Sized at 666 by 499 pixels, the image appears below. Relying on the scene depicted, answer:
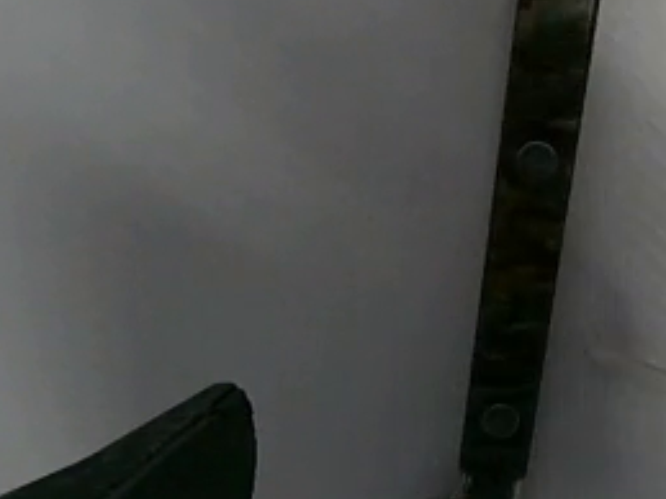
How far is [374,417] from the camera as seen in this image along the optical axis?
186 millimetres

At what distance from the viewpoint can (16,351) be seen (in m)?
0.195

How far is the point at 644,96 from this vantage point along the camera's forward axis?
0.158 metres

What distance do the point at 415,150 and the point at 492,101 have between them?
15mm

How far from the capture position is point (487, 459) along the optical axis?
6.99 inches

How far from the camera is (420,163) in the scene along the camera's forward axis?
6.65 inches

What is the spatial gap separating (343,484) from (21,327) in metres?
0.065

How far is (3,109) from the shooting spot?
18.0 centimetres

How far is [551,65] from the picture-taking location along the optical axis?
153mm

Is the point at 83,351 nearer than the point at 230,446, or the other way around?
the point at 230,446

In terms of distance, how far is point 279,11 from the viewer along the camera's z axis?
0.544 ft

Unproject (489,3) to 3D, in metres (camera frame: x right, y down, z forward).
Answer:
(0.025, -0.039, 0.158)

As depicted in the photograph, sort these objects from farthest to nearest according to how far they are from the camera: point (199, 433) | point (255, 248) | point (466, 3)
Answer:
point (255, 248), point (466, 3), point (199, 433)

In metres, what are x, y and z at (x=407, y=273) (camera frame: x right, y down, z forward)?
(0.013, 0.004, 0.176)

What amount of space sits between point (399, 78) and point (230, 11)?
0.094ft

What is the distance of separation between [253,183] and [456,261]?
0.120 ft

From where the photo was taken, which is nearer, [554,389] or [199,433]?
[199,433]
